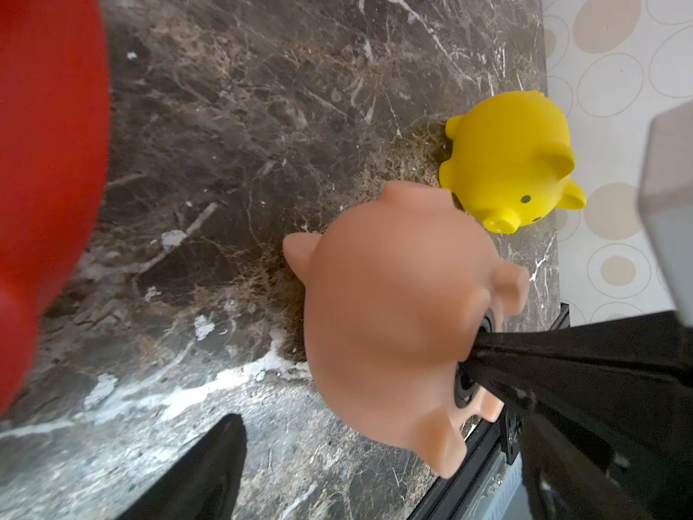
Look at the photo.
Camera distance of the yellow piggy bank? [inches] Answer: 10
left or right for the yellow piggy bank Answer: right
